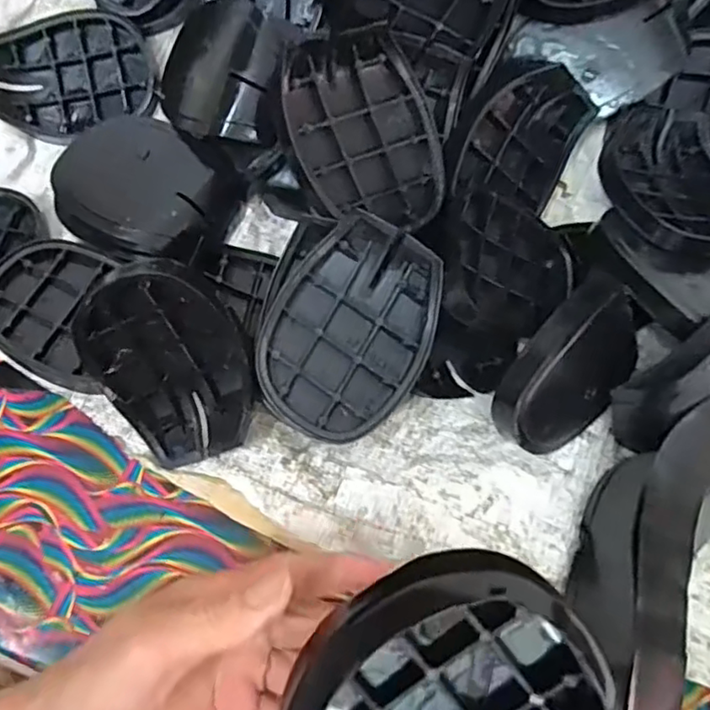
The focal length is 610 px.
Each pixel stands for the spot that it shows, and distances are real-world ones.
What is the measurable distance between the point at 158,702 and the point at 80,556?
141 mm

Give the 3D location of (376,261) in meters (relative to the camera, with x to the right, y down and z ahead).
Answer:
(0.010, -0.056, 0.365)

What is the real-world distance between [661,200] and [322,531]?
30.1cm

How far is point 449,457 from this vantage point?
1.270ft

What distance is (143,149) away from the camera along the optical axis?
39.2 centimetres

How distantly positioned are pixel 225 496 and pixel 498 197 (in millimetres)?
252

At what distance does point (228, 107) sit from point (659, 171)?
11.57 inches

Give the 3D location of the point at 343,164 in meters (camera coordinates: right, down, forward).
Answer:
(-0.009, -0.114, 0.363)

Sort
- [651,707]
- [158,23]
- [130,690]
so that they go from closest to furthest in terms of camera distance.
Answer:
1. [130,690]
2. [651,707]
3. [158,23]

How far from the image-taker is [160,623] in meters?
0.229

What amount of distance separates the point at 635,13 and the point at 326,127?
23.0 centimetres

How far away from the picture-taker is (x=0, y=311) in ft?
1.199

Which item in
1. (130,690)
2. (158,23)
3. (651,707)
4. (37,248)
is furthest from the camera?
(158,23)

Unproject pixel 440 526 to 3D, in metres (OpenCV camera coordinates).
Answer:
(0.045, 0.098, 0.365)

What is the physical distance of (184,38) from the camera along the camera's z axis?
413 millimetres

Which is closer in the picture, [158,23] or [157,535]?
[157,535]

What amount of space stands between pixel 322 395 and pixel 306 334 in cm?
3.7

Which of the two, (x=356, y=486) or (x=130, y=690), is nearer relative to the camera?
(x=130, y=690)

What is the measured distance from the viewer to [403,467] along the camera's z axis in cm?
37.9

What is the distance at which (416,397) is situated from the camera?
15.98 inches

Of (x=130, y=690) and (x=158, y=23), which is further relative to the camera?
(x=158, y=23)

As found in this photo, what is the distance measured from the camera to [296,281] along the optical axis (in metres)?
0.353

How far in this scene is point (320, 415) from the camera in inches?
13.61
